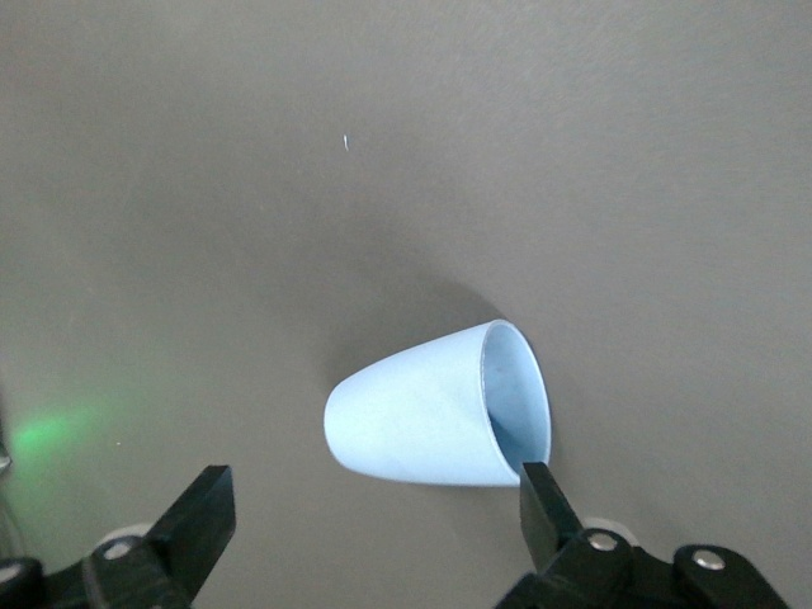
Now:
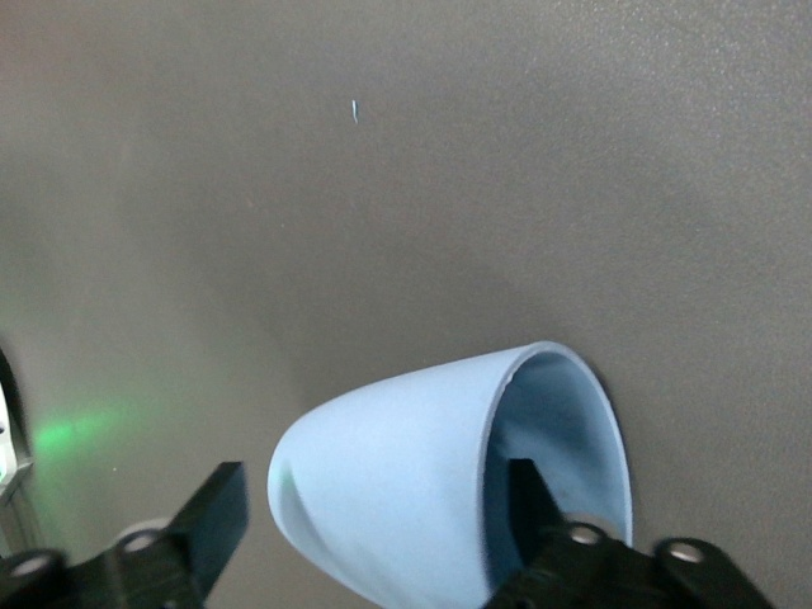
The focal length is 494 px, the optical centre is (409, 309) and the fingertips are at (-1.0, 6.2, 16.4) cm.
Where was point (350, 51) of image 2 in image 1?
[342, 102]
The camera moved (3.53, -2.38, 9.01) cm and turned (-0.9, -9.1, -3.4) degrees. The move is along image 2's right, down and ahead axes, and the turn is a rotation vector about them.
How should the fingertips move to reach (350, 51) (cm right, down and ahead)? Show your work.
In image 1: (342, 102)
Lens distortion: small
Without the rotation = (342, 102) rotated by (0.9, 9.1, 3.4) degrees = (433, 93)
Disparity in x = 433 - 350 = 83 px
Pixels from centre = 433 - 409 = 24 px
Depth = (focal length × move right - pixels from centre × move ahead) / disparity = (494 × 3.53 - 24 × 9.01) / 83 = (1743.82 - 216.24) / 83 = 1527.58 / 83 = 18.4 cm
Right of the camera = (x - centre x) × depth / focal length = (350 - 409) × 18.4 / 494 = -2.2 cm
Down from the camera = (y - centre y) × depth / focal length = (51 - 309) × 18.4 / 494 = -9.6 cm
From the fingertips = (right, down, depth) - fingertips = (-2.2, -9.6, 18.4) - (-1.0, 6.2, 16.4) = (-1.2, -15.8, 2.0) cm
If I closed now, would that point be between the fingertips? no
